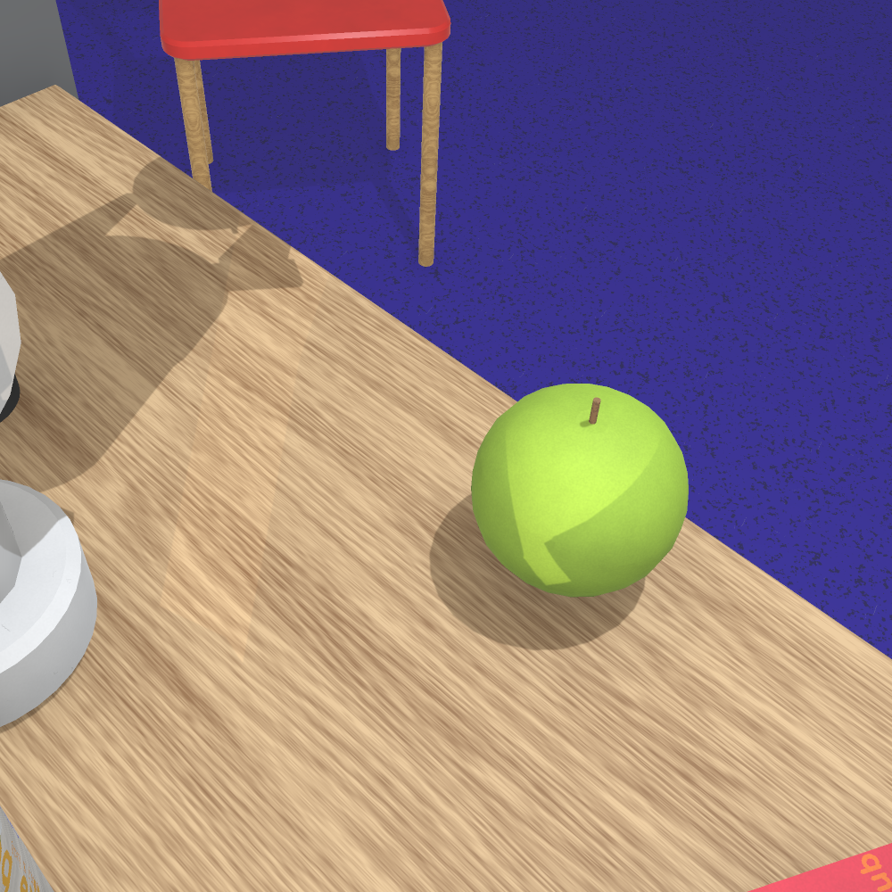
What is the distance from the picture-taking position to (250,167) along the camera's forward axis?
2184mm

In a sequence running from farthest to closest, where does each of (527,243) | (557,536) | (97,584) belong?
(527,243)
(97,584)
(557,536)

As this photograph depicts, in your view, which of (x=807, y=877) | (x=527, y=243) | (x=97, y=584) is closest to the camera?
(x=807, y=877)

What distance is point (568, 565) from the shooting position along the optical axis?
1.176 ft

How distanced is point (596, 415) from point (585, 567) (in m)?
0.050

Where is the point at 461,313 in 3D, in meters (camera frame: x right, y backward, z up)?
(0.027, -1.915, 0.233)

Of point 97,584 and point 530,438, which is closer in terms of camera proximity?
point 530,438

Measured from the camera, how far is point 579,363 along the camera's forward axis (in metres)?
1.842

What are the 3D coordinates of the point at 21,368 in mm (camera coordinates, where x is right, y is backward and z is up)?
(-181, -465, 33)

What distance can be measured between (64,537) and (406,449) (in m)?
0.140

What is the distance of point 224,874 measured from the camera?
1.073 feet

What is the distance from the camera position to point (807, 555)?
1591 mm

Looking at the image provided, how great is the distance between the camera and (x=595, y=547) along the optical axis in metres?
0.354

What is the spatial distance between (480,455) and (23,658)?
161 mm

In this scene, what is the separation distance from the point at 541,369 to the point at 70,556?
1504mm

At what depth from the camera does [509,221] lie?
2.099 m

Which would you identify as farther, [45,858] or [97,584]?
[97,584]

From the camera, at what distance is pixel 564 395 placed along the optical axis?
372mm

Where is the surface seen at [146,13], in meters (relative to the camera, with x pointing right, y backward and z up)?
(-0.709, -2.584, 1.025)

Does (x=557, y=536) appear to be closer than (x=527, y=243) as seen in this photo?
Yes

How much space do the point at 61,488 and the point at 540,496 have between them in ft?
0.634

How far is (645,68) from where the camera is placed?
2509mm

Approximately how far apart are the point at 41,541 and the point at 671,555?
0.741 ft
